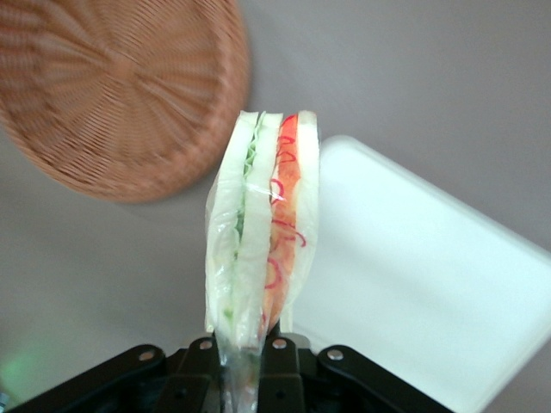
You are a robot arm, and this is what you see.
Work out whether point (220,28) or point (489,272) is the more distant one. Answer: point (489,272)
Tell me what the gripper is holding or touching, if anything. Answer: The gripper is holding a sandwich in clear wrapping.
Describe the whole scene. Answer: A black gripper at the bottom of the view holds a clear-wrapped sandwich with white bread and green and orange-red layers. Behind it, on a plain grey surface, are a round brown woven basket at the upper left and a white rectangular tray-like object on the right.
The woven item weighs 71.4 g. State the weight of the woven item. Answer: The woven item weighs 71.4 g.
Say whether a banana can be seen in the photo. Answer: No, there is no banana in the photo.
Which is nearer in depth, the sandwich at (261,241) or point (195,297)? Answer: the sandwich at (261,241)
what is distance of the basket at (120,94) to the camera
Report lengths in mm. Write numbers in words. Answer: three hundred eighty-eight millimetres
